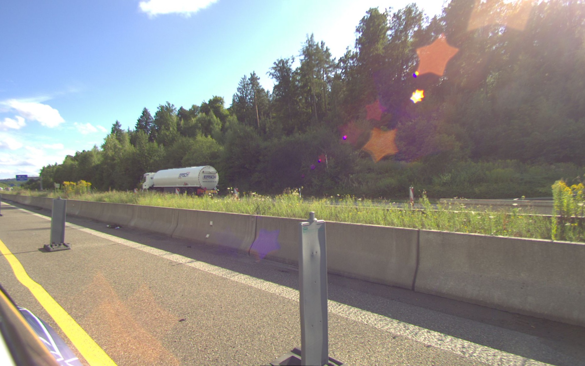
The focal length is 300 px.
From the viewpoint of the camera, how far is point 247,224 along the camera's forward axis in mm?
6846

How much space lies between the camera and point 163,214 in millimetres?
9691

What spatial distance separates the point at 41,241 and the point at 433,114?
49.7m

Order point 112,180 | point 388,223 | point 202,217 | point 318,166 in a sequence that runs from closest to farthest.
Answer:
point 388,223
point 202,217
point 318,166
point 112,180

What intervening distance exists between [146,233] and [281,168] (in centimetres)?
2925

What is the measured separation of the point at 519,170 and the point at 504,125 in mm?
7760

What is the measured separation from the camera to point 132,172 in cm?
6882

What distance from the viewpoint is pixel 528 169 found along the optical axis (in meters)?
26.3

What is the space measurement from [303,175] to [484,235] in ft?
101

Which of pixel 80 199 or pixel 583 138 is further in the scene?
pixel 583 138

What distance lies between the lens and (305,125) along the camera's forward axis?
3107 inches

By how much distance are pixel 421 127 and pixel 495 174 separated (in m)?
14.0

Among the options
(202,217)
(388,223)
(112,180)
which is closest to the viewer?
(388,223)

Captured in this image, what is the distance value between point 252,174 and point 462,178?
2516cm

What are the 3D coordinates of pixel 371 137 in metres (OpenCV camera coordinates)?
(12.74, -6.57, 46.19)

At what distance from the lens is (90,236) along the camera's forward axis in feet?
30.9

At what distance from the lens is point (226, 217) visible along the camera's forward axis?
7.44m

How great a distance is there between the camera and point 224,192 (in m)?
29.2

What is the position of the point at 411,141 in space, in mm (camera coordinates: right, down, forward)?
(14858, -4798, 36694)

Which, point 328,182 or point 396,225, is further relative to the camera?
point 328,182

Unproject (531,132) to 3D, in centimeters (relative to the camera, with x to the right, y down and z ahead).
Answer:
(2532, -499, 3165)

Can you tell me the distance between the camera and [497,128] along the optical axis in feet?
120

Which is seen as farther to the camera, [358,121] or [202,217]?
[358,121]
